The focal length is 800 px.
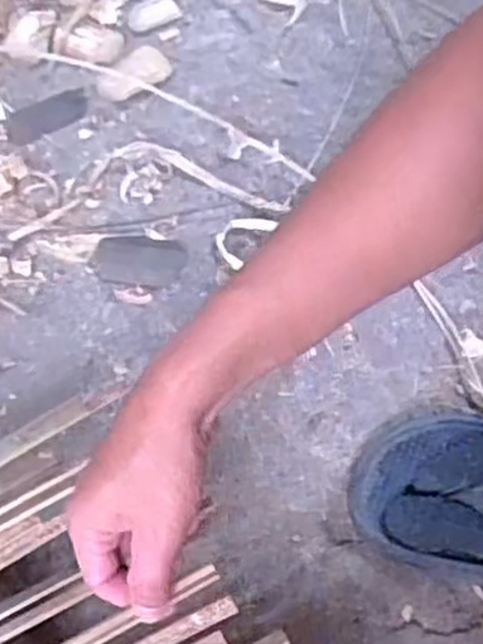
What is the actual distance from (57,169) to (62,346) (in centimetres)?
17.5

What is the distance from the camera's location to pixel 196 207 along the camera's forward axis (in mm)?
705

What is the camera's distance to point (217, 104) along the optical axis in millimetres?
760

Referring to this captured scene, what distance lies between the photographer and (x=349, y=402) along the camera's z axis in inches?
24.52

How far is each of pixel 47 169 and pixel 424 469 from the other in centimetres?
40.9

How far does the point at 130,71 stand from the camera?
75.5 cm

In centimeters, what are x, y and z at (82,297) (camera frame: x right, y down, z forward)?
(-13.2, -1.9, 65.9)

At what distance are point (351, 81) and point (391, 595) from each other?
0.467m

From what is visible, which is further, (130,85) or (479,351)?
(130,85)

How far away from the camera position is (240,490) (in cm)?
58.8

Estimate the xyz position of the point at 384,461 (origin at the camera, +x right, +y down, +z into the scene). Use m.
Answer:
(0.102, 0.103, 0.586)

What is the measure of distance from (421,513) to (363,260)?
0.232 meters

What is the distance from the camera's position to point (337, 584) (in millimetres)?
560

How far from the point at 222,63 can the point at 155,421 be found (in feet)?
1.580

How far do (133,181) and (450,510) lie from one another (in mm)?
385

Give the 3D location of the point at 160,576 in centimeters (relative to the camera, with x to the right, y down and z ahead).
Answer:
(-4.1, 13.1, 39.8)

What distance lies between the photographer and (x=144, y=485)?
396 mm

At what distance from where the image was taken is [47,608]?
46.4 cm

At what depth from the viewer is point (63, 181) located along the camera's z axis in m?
0.711
